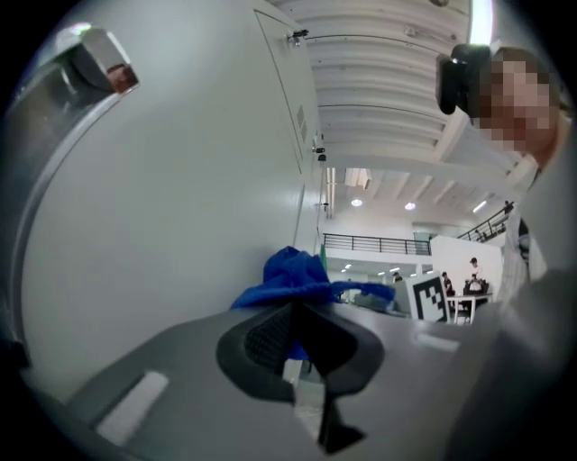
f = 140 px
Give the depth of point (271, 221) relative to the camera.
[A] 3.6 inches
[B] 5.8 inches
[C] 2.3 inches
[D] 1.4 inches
B
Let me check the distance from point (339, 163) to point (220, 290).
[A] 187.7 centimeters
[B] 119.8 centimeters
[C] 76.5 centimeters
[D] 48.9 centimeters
A
